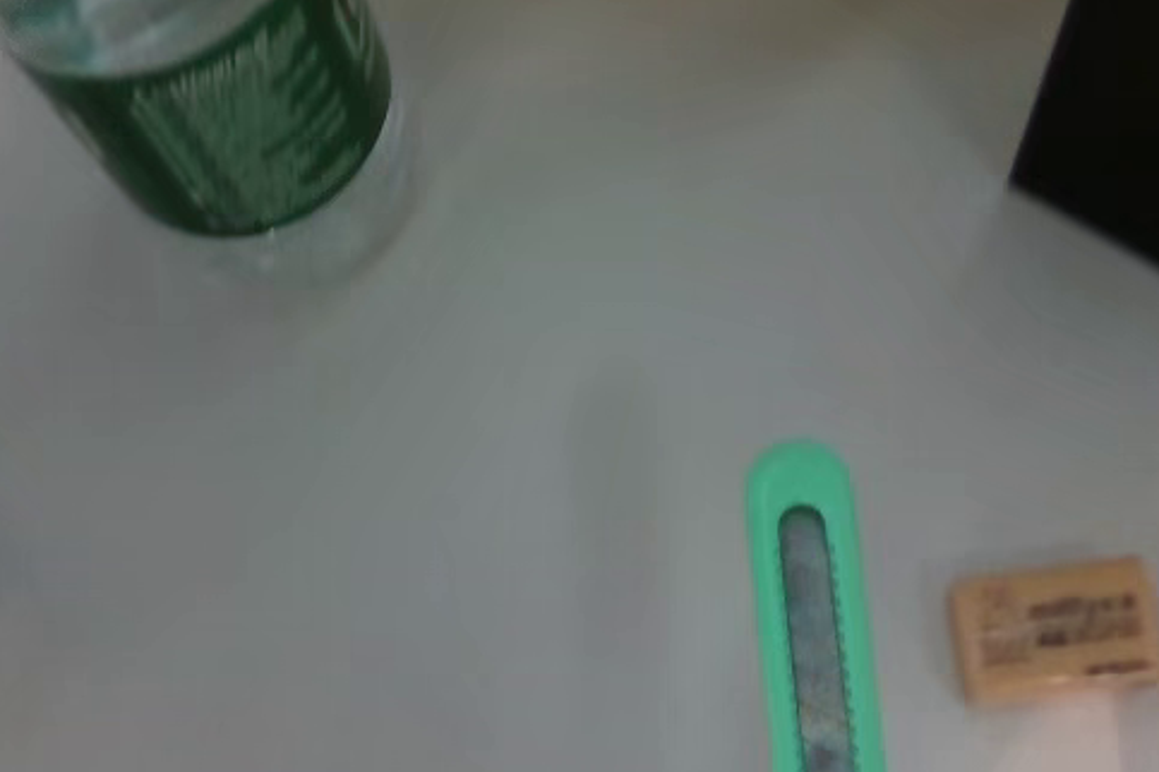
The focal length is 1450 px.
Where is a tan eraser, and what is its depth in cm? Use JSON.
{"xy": [1057, 629], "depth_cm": 25.3}
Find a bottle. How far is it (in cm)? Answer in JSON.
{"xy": [195, 63], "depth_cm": 22.9}
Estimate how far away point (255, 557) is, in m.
0.291
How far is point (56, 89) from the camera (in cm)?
23.8
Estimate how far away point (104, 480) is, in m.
0.300
